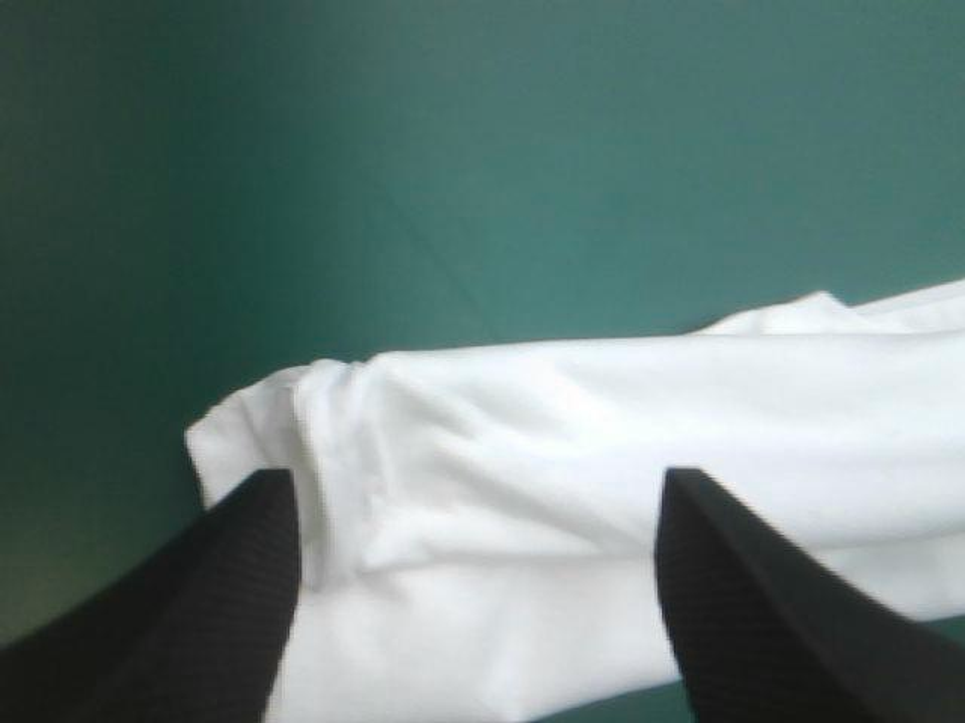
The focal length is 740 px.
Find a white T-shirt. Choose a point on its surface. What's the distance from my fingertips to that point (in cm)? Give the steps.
Where the fingertips would meet: pixel (486, 520), depth ≈ 12.0 cm
White T-shirt: pixel (477, 482), depth ≈ 27.3 cm
Forward = object depth - fingertip depth = 27.3 - 12.0 = 15.3 cm
Right of the fingertips ≈ -0.1 cm
Down from the fingertips ≈ 2.7 cm
Distance = √(forward² + right² + down²) = √(15.3² + (-0.1)² + 2.7²) = 15.5 cm
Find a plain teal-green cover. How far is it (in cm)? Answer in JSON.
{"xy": [249, 189], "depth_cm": 28.2}
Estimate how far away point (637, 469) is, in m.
0.278
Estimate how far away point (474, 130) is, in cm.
29.6
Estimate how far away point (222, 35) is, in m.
0.288
